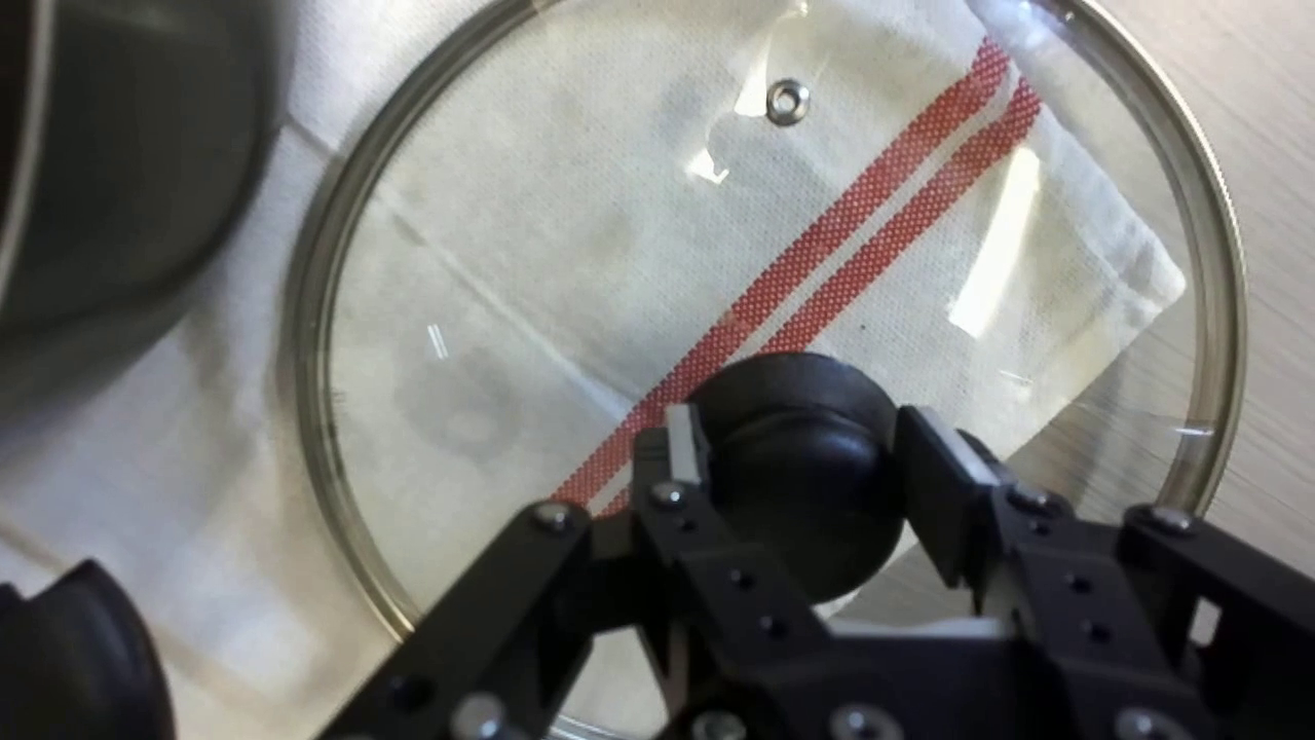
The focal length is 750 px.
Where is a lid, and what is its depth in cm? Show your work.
Location: (673, 186)
Edges: (296, 340), (1225, 196)
Size in pixels = √((1225 - 296)² + (340 - 196)²) = 940 px
Actual size ≈ 25.4 cm
Distance = focal length × actual size / size in pixels = 750 × 25.4 / 940 = 20.3 cm
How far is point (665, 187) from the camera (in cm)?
19.8
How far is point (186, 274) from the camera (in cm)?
16.2
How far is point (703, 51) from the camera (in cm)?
18.9
